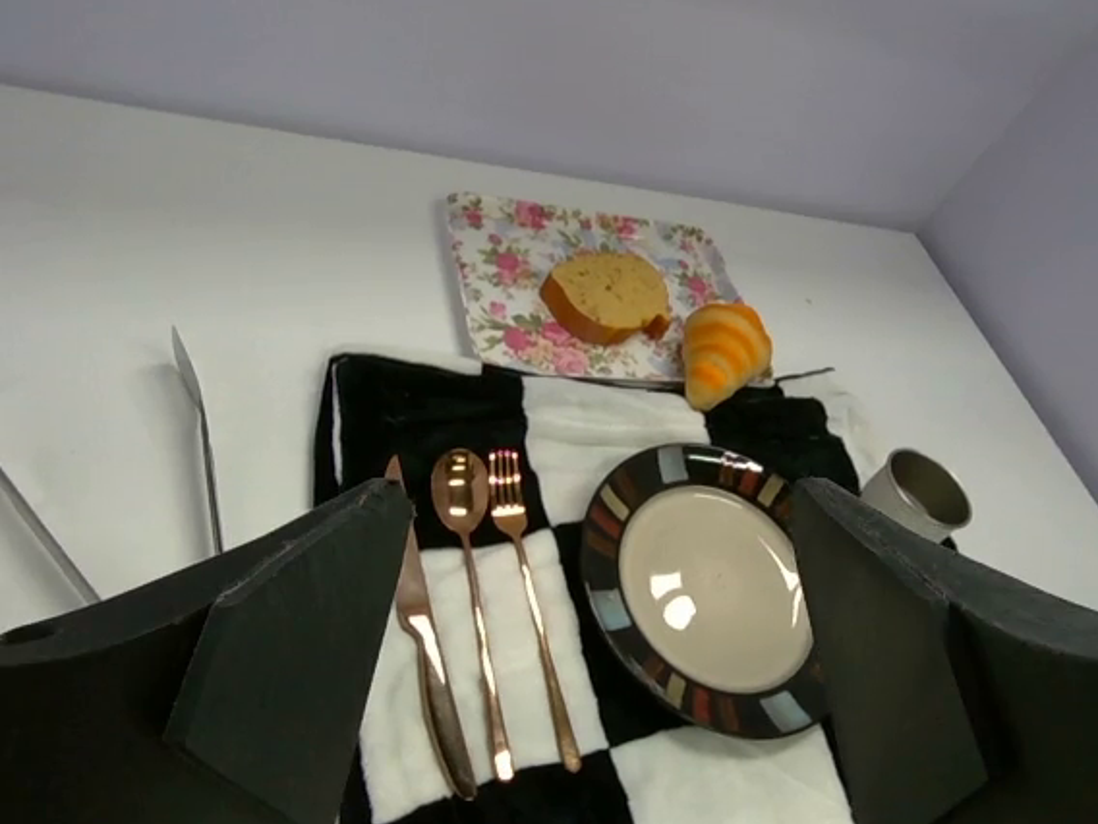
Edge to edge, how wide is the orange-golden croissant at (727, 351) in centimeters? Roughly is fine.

roughly 8 centimeters

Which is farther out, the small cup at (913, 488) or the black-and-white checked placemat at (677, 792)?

the small cup

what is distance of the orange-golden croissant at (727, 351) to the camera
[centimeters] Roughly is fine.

roughly 64 centimeters

